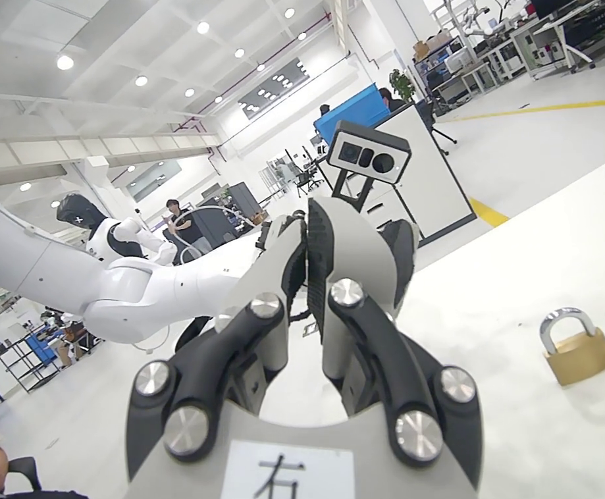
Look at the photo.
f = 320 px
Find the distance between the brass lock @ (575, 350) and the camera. 0.24 m
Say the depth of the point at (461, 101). 5.32 m
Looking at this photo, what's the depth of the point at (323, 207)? 0.11 m
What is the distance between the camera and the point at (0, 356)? 4.61 m
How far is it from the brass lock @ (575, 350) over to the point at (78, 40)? 4.67 m
